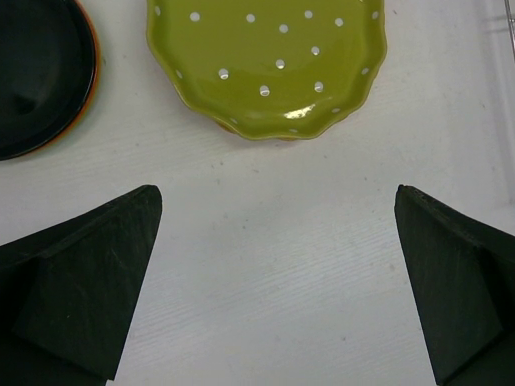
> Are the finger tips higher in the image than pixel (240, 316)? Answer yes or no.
Yes
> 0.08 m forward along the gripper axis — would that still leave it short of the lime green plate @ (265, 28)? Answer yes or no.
Yes
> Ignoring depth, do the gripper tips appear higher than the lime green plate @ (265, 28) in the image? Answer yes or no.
No
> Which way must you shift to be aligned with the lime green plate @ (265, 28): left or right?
left
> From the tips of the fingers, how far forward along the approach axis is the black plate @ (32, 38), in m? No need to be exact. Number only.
0.16
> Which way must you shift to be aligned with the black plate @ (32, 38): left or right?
left
